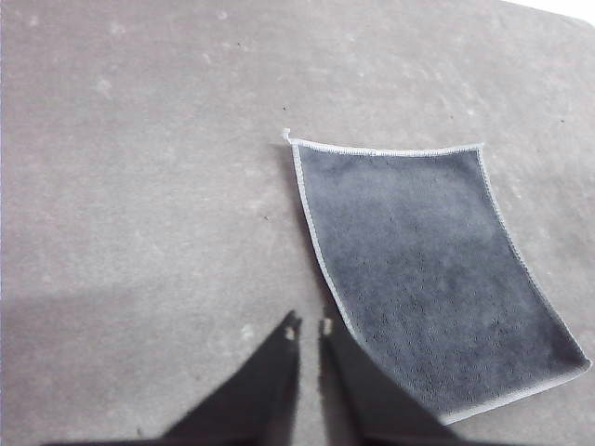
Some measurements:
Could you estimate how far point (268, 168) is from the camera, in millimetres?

approx. 375 millimetres

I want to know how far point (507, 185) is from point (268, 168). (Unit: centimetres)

approx. 29.8 centimetres

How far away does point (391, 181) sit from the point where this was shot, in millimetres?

approx. 427 millimetres

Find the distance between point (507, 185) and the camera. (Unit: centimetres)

approx. 50.1 centimetres

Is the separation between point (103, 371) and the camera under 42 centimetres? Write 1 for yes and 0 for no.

1

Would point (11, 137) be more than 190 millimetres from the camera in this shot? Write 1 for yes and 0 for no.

1

